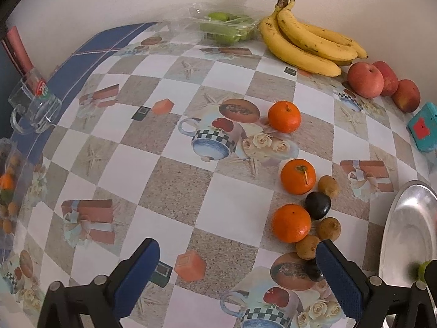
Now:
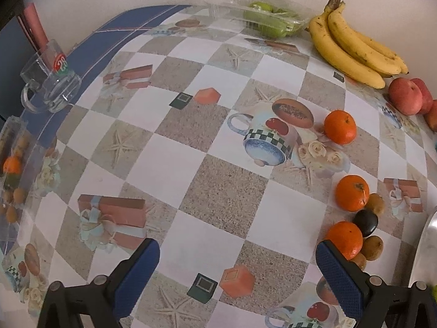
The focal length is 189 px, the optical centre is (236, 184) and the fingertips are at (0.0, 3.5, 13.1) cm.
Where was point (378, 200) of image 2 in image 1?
[329, 181]
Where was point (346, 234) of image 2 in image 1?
[288, 215]
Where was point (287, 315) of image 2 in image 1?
[242, 300]
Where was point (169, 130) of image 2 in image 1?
[131, 140]
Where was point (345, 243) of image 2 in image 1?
[287, 224]
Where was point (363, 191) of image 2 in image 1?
[304, 173]
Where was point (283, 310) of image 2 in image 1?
[237, 294]
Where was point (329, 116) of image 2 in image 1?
[271, 108]
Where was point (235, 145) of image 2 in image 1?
[184, 145]
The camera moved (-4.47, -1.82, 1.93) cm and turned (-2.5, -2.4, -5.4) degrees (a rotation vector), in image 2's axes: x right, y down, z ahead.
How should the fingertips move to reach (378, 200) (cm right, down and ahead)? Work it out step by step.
Match in image 1: (329, 181)
Lens distortion: too large to triangulate
Estimated depth: about 15.8 cm
Right of the camera: about 15.0 cm
Down from the camera: about 1.7 cm
From the fingertips = (right, down, depth) - fingertips = (15.0, 1.7, 15.8) - (0.0, 3.5, 13.1) = (15.0, -1.8, 2.7) cm
If I closed now, would that point be between the fingertips? no
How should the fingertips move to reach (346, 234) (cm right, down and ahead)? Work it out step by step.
Match in image 1: (288, 215)
Lens distortion: too large to triangulate
Estimated depth: about 13.9 cm
Right of the camera: about 9.5 cm
Down from the camera: about 4.3 cm
From the fingertips = (right, down, depth) - fingertips = (9.5, 4.3, 13.9) - (0.0, 3.5, 13.1) = (9.5, 0.8, 0.8) cm
If I closed now, would that point be between the fingertips? no
